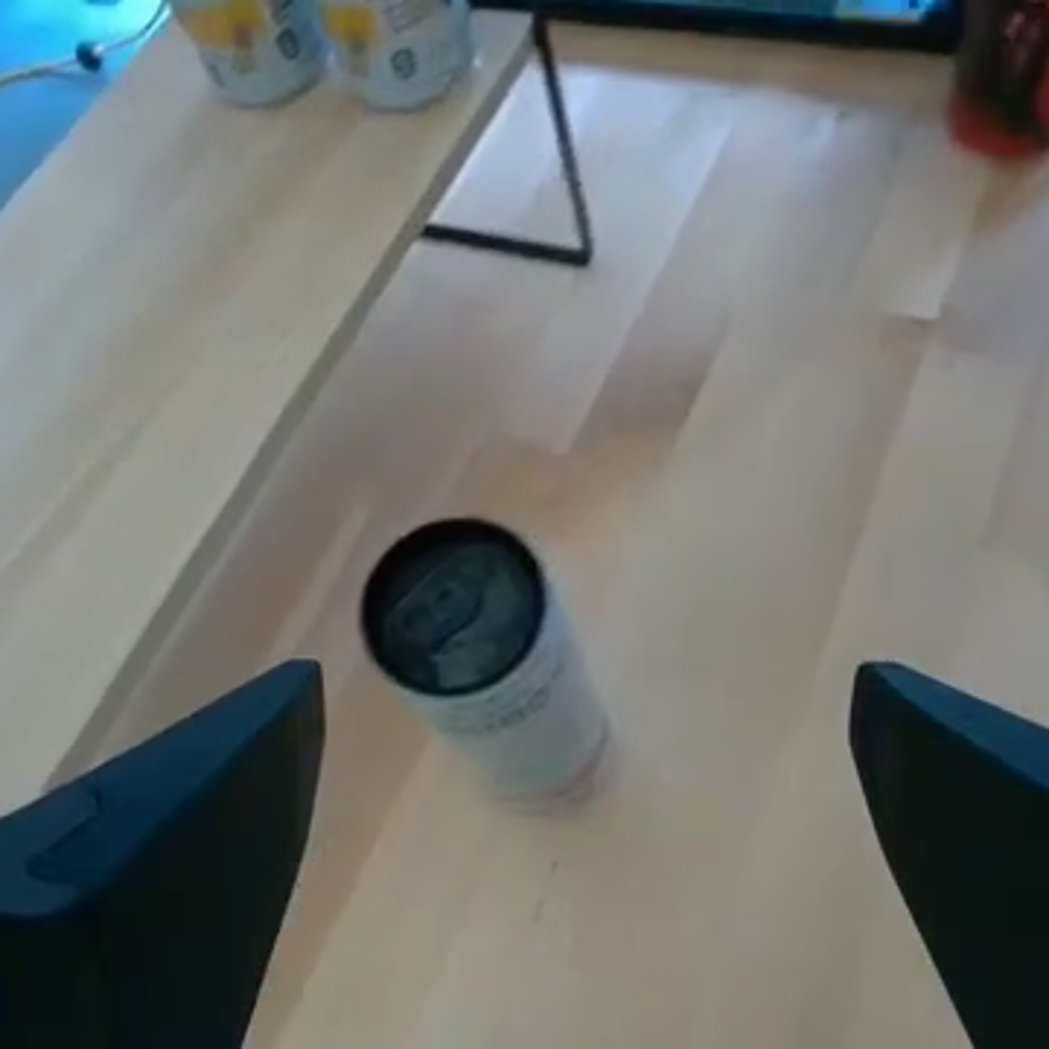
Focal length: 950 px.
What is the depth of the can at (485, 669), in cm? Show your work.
True span ≈ 4.8 cm
Opposite edges: (424, 718), (561, 609)
Apparent span = √((561 - 424)² + (718 - 609)²) = 175 px
Distance from the camera = focal length × true span / apparent span = 950 × 4.8 / 175 = 26.1 cm
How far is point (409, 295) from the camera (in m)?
0.539
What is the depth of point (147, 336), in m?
0.356
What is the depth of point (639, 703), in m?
0.396
